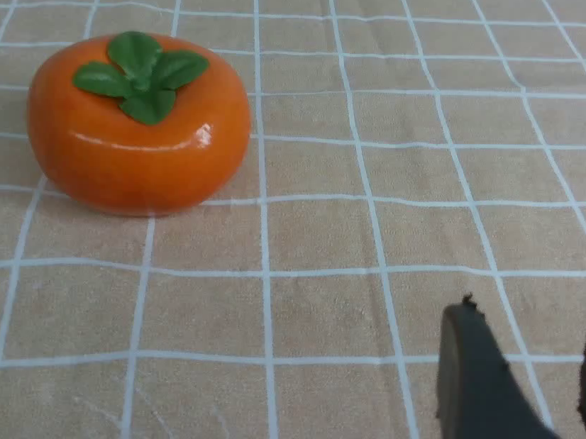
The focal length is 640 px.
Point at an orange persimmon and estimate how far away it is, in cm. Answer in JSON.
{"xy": [139, 117], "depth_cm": 24.4}
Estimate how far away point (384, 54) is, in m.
0.39
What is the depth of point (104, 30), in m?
0.39
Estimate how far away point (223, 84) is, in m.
0.27
